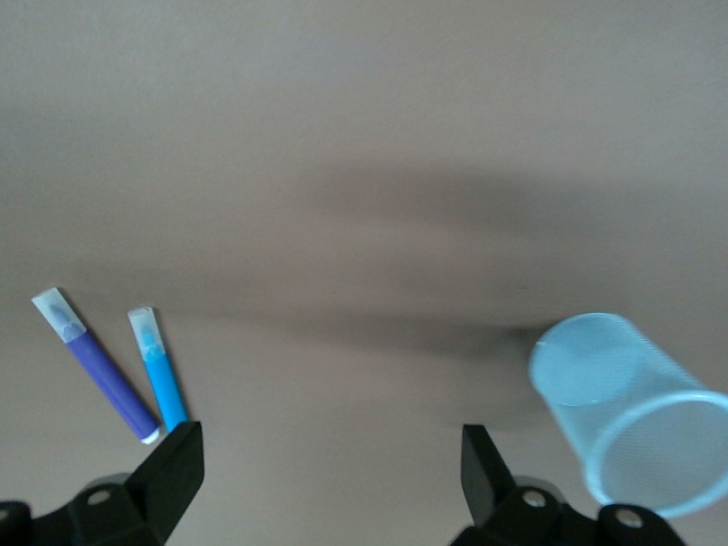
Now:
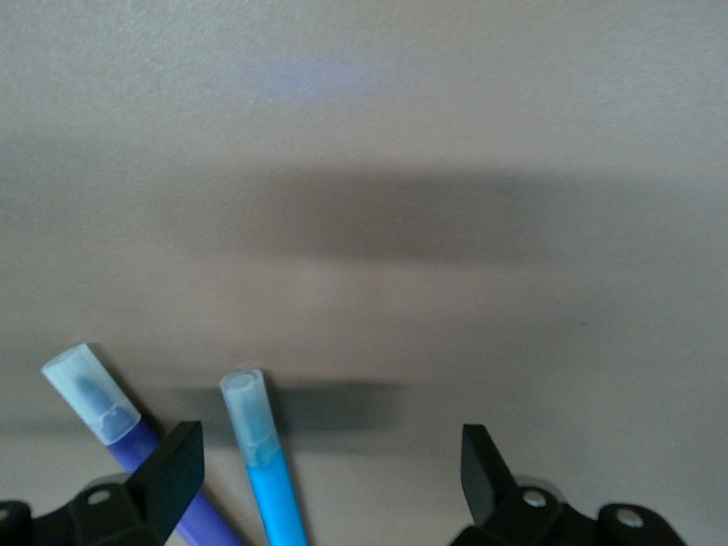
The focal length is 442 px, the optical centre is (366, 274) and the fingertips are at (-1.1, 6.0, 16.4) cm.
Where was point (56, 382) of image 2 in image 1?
[38, 306]
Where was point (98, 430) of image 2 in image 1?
[60, 334]
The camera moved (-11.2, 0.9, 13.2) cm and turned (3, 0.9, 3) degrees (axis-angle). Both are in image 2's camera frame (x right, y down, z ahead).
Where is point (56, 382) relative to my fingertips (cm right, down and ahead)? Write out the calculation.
Same point in image 1: (38, 306)
Lens distortion: small, but the parallax is too slight for a reliable depth
Estimated depth ~ 15.3 cm
Right of the camera ~ -10.9 cm
Down from the camera ~ 3.8 cm
From the fingertips = (right, down, depth) - fingertips = (-10.9, 3.8, 15.3) - (-1.1, 6.0, 16.4) = (-9.8, -2.2, -1.1) cm
Is that point where the fingertips would close? no
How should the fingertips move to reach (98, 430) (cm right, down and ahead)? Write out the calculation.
Same point in image 1: (60, 334)
Lens distortion: small
With the camera's turn undone = (60, 334) rotated by (-3, -0.9, -3) degrees = (51, 375)
Disparity in y = 375 - 430 = -55 px
Pixels from centre = 375 - 274 = 101 px
Depth = (focal length * move down - pixels from centre * move ahead) / disparity = (442 * 0.9 - 101 * 13.2) / (-55) = (397.8 - 1333.2) / (-55) = -935.4 / (-55) = 17.0 cm
Right of the camera ~ -10.5 cm
Down from the camera ~ 6.0 cm
From the fingertips = (right, down, depth) - fingertips = (-10.5, 6.0, 17.0) - (-1.1, 6.0, 16.4) = (-9.4, 0.0, 0.6) cm
Is that point where the fingertips would close? no
